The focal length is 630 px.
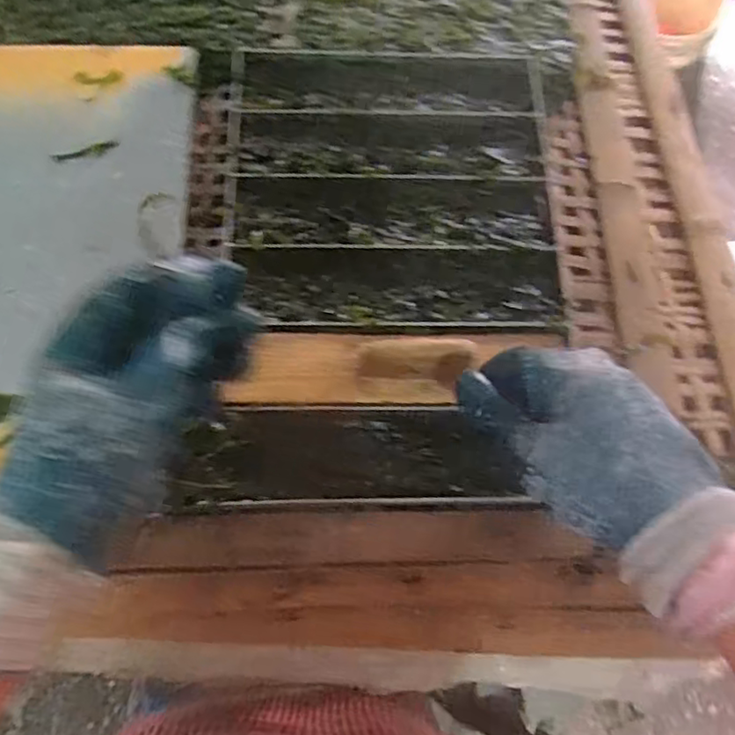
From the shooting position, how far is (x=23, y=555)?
224 millimetres

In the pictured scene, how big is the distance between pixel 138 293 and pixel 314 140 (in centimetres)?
26.3

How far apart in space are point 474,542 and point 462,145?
298mm

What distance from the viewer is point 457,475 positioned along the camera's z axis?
0.406 meters

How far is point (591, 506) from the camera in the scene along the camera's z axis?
11.21 inches

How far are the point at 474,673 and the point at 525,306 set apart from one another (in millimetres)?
313

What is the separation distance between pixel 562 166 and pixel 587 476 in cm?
33.2

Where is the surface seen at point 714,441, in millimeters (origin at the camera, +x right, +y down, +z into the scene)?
(260, 56, 470)

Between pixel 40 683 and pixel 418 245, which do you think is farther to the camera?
pixel 40 683

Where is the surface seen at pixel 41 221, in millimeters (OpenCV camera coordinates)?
(-238, -106, 458)

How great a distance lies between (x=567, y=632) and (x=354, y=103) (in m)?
0.441

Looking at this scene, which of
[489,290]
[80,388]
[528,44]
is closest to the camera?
[80,388]

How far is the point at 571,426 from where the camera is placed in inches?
11.62

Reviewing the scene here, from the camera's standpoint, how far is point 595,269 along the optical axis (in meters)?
0.492

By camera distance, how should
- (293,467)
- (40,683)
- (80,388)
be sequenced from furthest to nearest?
(40,683)
(293,467)
(80,388)

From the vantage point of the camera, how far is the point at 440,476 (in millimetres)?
407

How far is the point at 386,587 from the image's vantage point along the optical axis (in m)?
0.437

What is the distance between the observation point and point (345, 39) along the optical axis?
1.712 ft

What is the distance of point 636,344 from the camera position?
1.487 ft

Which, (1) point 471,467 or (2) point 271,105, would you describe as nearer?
(1) point 471,467

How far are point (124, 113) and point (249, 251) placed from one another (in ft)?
0.570

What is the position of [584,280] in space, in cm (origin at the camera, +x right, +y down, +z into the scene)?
(17.0, -6.9, 49.2)

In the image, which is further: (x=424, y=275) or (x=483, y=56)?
(x=483, y=56)
